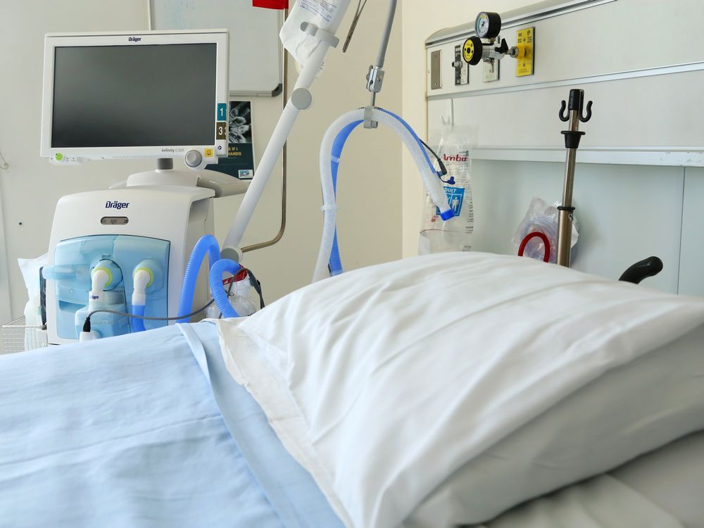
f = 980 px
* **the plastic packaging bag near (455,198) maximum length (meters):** 0.3
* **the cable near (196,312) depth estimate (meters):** 2.1
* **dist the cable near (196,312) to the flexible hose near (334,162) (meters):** 0.5
